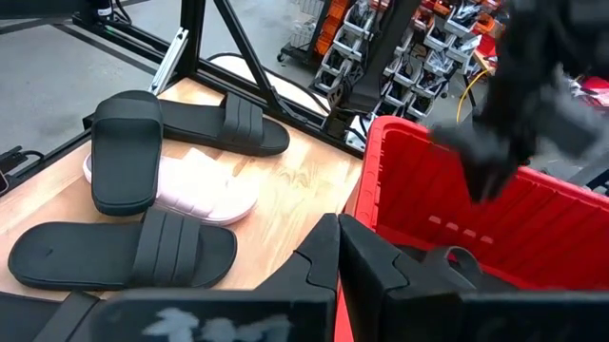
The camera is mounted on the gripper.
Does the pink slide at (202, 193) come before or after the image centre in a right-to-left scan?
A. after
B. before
A. after
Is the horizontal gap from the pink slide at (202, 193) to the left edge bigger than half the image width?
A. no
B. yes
A. no
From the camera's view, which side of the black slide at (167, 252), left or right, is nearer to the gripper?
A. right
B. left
A. right
